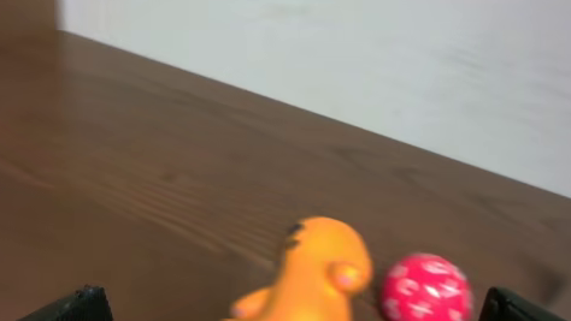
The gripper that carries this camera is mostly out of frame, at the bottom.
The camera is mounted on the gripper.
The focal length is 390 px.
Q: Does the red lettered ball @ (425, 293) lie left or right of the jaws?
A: right
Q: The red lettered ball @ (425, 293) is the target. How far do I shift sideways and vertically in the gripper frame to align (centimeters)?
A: 9.9 right; 13.3 down
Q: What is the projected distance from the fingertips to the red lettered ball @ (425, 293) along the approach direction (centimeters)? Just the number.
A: 14.4
